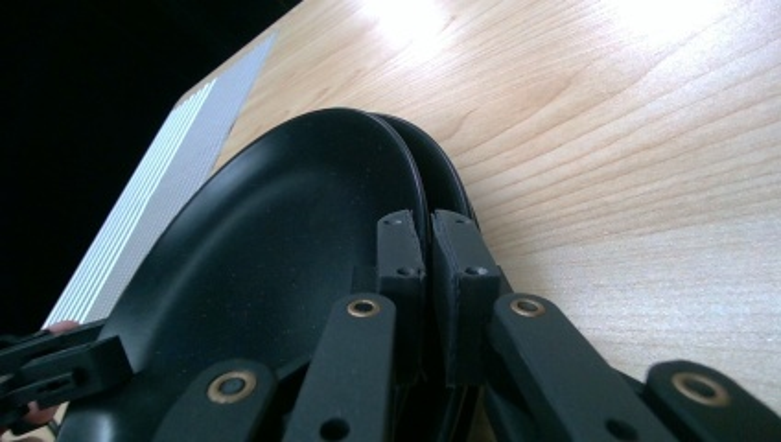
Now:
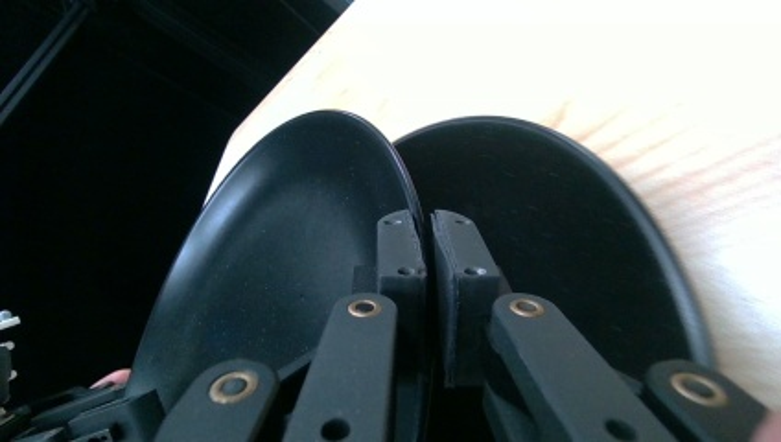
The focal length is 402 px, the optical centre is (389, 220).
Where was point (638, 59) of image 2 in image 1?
[524, 89]
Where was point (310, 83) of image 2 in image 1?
[264, 60]
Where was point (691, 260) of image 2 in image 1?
[521, 257]
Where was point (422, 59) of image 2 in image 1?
[365, 56]
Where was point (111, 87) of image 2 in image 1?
[53, 24]
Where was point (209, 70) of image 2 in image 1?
[168, 27]
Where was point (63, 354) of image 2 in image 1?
out of view
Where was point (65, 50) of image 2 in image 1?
out of view
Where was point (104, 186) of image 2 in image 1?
[31, 130]
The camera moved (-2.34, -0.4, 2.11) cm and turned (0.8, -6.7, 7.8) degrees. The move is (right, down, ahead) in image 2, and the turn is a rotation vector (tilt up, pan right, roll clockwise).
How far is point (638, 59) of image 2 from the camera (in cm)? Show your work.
In image 1: (524, 89)
Lens distortion: small
Without the rotation = (524, 89) rotated by (-0.8, 6.7, -7.8) degrees = (558, 68)
Shift in x = 558 - 638 = -80 px
Pixels from centre = 558 - 389 = 169 px
Depth = (focal length * move right - pixels from centre * move ahead) / shift = (402 * (-2.34) - 169 * 2.11) / (-80) = (-940.68 - 356.59) / (-80) = -1297.27 / (-80) = 16.2 cm
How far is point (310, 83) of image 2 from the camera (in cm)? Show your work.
In image 1: (264, 60)
Lens distortion: small
Without the rotation = (264, 60) rotated by (-0.8, 6.7, -7.8) degrees = (295, 86)
Shift in x = 295 - 310 = -15 px
Pixels from centre = 295 - 389 = -94 px
Depth = (focal length * move right - pixels from centre * move ahead) / shift = (402 * (-2.34) - (-94) * 2.11) / (-15) = (-940.68 - (-198.34)) / (-15) = -742.34 / (-15) = 49.5 cm
